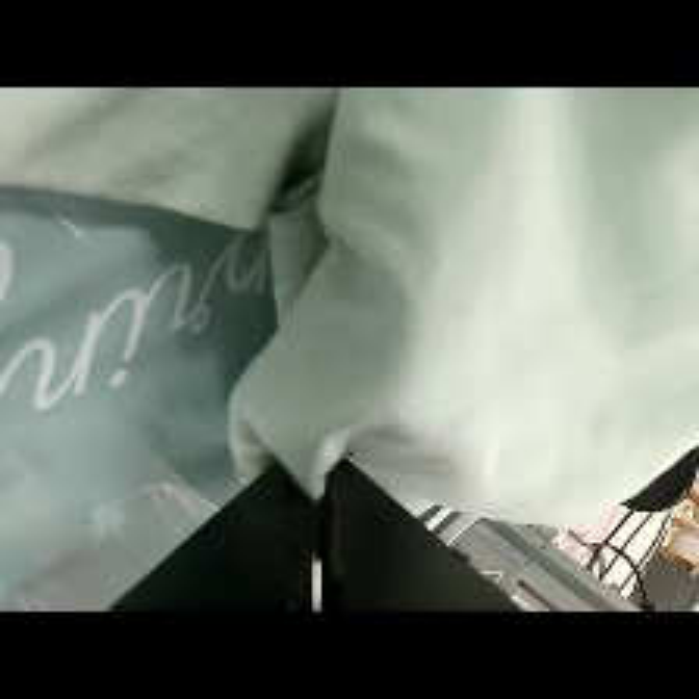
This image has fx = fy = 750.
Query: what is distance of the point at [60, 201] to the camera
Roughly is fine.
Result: It's roughly 12 centimetres from the lens.
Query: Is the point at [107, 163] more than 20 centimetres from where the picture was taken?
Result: No
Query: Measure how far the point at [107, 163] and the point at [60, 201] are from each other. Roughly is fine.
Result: 1 centimetre or so.
